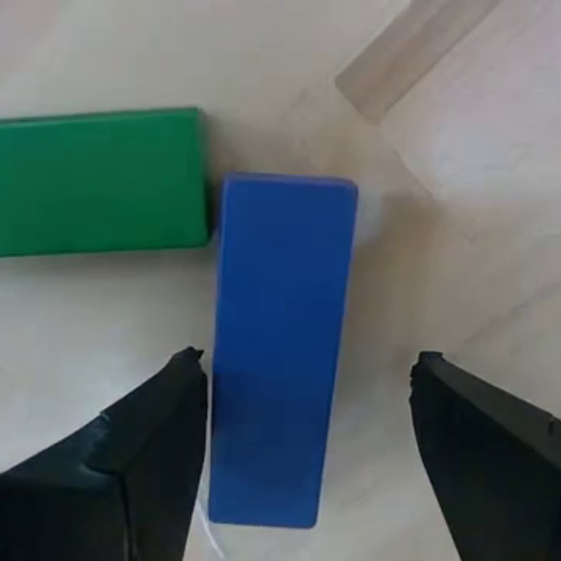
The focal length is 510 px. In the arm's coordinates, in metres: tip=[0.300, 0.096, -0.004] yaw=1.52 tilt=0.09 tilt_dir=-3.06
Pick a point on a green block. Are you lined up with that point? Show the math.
Green block: at (78, 184)
Going straight down, the gripper lands at: (311, 373)
Gap right in the image ≈ -0.042 m
Gap up in the image ≈ 0.042 m
Image right, in the arm's axes = (cos(yaw), sin(yaw)) = (cos(1.52), sin(1.52)) = (0.051, 0.999)
Image up, in the arm's axes = (-sin(yaw), cos(yaw)) = (-0.999, 0.051)
Move = gap right × image right + gap up × image up = -0.042 × (0.051, 0.999) + 0.042 × (-0.999, 0.051) = (-0.044, -0.040) m
Goal = tip + move = (0.300, 0.096) + (-0.044, -0.040) = (0.256, 0.056) m
Length of the move = √((-0.044)² + (-0.040)²) = 0.059 m
Lined up (within 0.02 m)? 0.059 ≥ 0.02, so no
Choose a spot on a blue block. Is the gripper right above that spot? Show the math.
Blue block: at (285, 228)
Going straight down, the gripper lands at: (311, 373)
Gap right in the image ≈ -0.006 m
Gap up in the image ≈ 0.034 m
Image right, in the arm's axes = (cos(yaw), sin(yaw)) = (cos(1.52), sin(1.52)) = (0.051, 0.999)
Image up, in the arm's axes = (-sin(yaw), cos(yaw)) = (-0.999, 0.051)
Move = gap right × image right + gap up × image up = -0.006 × (0.051, 0.999) + 0.034 × (-0.999, 0.051) = (-0.034, -0.004) m
Goal = tip + move = (0.300, 0.096) + (-0.034, -0.004) = (0.266, 0.092) m
Length of the move = √((-0.034)² + (-0.004)²) = 0.034 m
Lined up (within 0.02 m)? 0.034 ≥ 0.02, so no
